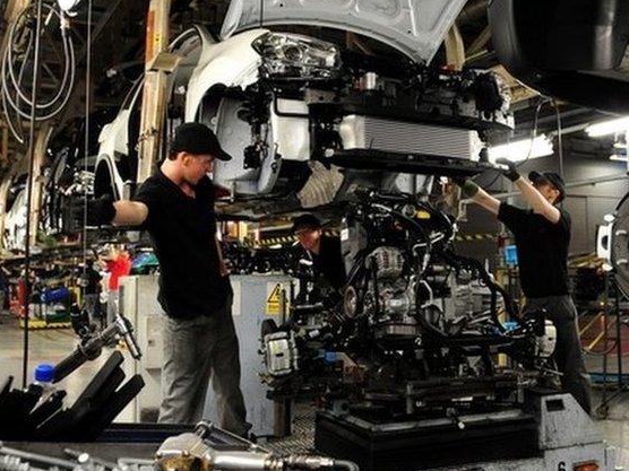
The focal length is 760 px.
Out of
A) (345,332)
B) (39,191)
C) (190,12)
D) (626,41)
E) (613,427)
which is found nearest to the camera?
(626,41)

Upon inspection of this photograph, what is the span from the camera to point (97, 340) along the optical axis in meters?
2.64

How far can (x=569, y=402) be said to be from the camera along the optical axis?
3.72 metres

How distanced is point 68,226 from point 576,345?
2961 mm

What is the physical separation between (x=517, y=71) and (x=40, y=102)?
247 inches

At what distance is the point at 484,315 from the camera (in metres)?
3.95

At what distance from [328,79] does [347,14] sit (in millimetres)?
602

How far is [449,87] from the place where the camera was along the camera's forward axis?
4.03m

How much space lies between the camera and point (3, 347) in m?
12.4

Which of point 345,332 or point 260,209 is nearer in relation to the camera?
point 345,332

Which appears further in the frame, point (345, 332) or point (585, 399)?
point (585, 399)

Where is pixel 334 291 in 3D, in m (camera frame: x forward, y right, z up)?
(4.65, 0.12, -0.34)

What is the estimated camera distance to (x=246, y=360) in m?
4.94

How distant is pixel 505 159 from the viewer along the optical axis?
4.20 meters

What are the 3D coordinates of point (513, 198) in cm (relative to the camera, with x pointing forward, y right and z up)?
(1209, 320, 60)

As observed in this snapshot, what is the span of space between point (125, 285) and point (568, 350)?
2.92m

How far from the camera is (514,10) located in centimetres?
216

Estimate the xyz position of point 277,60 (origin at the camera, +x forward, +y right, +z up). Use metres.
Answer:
(3.84, -0.18, 0.88)

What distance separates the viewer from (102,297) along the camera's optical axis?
24.5 feet

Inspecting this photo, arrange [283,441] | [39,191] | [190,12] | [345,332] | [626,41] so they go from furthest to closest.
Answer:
[39,191]
[190,12]
[283,441]
[345,332]
[626,41]

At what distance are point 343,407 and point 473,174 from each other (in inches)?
57.4

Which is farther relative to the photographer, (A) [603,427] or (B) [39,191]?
(B) [39,191]

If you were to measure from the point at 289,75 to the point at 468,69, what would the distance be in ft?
3.34
